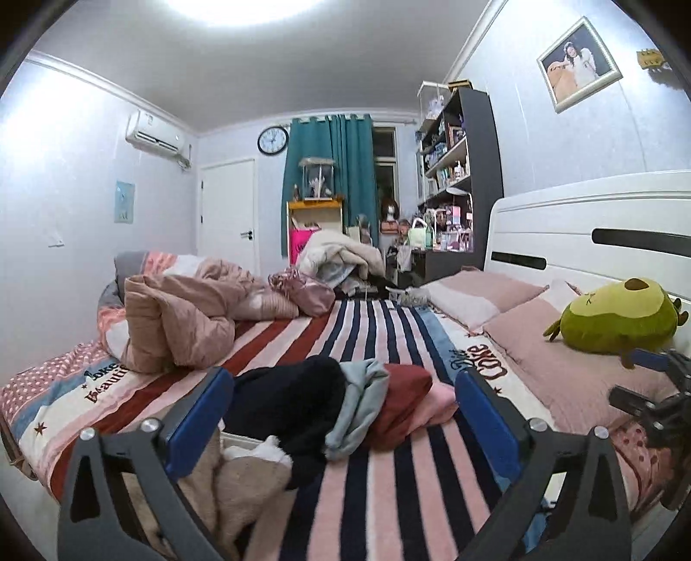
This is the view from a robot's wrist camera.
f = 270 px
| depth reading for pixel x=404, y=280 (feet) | 7.0 |
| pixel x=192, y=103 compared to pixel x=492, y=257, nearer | pixel x=492, y=257 |
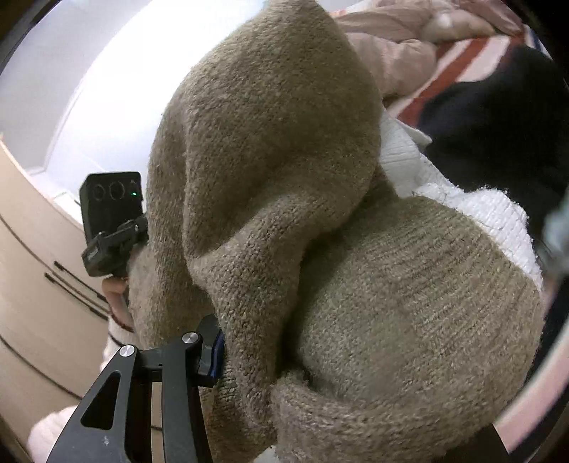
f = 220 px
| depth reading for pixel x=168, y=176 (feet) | 0.4 |
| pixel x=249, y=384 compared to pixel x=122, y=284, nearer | pixel x=249, y=384 |
